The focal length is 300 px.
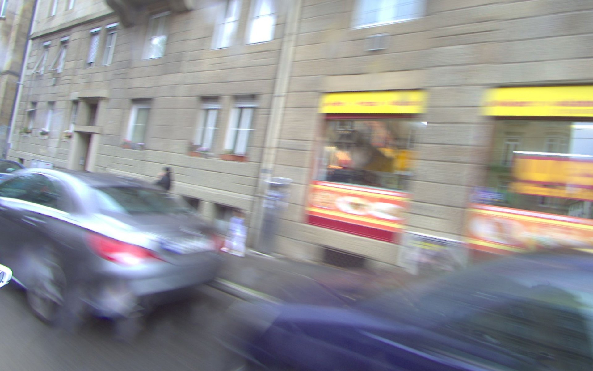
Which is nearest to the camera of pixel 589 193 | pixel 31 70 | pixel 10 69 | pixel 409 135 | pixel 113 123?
pixel 589 193

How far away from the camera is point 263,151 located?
306 inches

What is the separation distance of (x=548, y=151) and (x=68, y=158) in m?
18.1

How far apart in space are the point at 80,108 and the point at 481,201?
15.1 metres

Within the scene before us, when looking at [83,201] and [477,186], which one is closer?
[83,201]

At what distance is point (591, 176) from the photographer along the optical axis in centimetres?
475

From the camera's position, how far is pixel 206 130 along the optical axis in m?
9.89

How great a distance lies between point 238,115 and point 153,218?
6.44m

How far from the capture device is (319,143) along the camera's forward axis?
7.24 meters

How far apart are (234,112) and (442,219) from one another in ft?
20.4

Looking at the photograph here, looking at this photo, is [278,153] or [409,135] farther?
[409,135]

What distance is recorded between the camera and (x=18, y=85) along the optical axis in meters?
19.6

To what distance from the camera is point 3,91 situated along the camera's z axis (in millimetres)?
19092

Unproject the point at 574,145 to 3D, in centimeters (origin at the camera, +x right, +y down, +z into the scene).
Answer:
(739, -125, 813)

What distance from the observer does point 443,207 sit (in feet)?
18.2

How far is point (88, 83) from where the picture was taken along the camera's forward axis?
1332cm

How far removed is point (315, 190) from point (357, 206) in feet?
3.65

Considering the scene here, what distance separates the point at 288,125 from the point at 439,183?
146 inches

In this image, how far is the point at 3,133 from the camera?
1921 centimetres

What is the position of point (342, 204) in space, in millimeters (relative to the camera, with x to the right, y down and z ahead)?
(993, 239, 6846)

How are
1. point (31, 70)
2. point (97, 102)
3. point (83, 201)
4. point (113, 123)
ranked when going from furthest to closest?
point (31, 70), point (97, 102), point (113, 123), point (83, 201)

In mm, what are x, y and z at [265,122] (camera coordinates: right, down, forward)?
(-835, -1787, 7954)

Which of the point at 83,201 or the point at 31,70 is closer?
the point at 83,201
